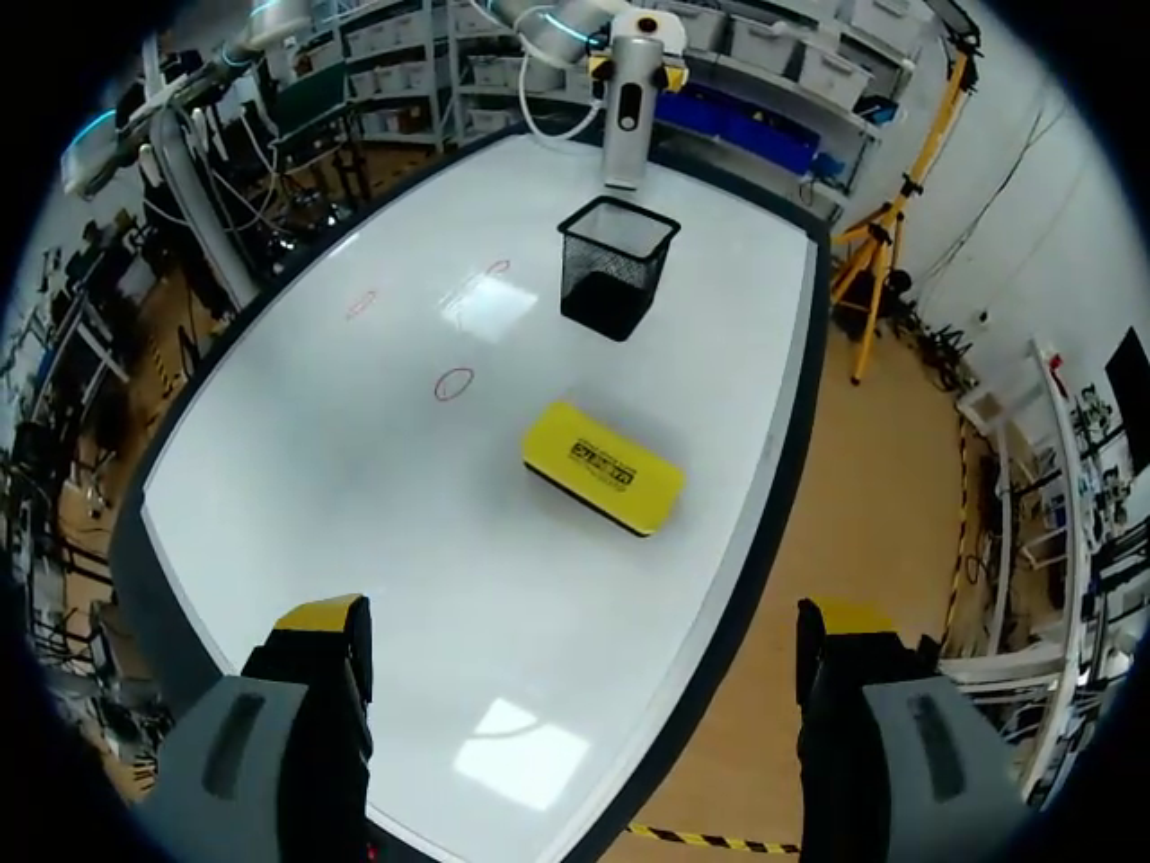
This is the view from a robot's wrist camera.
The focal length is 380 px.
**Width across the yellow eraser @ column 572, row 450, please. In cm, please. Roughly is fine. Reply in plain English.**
About 5 cm across.

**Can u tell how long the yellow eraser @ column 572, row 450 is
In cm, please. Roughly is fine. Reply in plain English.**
That's around 11 cm.

